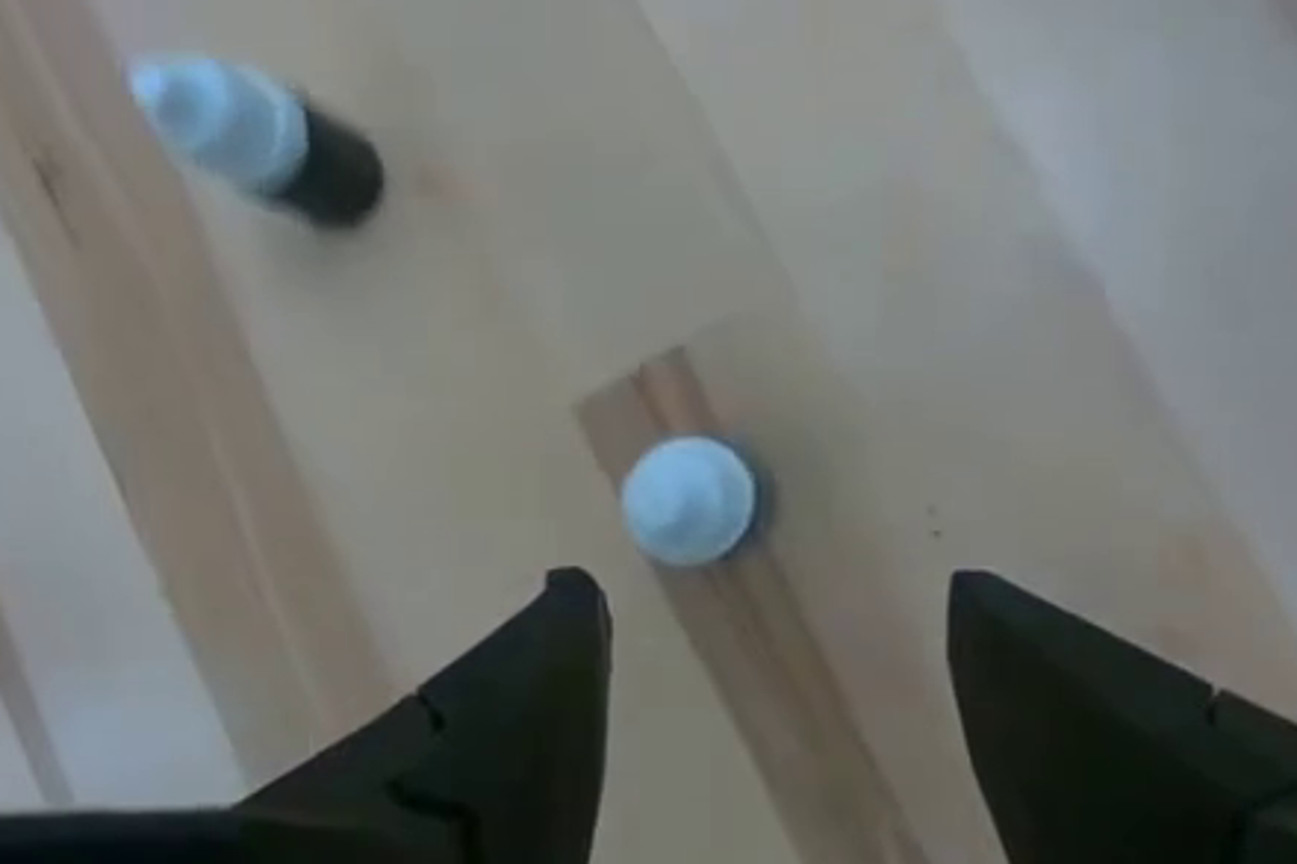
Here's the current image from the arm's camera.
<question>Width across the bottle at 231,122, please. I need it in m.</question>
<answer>0.017 metres</answer>
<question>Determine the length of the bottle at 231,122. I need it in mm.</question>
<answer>47 millimetres</answer>
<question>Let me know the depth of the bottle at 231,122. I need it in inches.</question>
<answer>5.5 inches</answer>
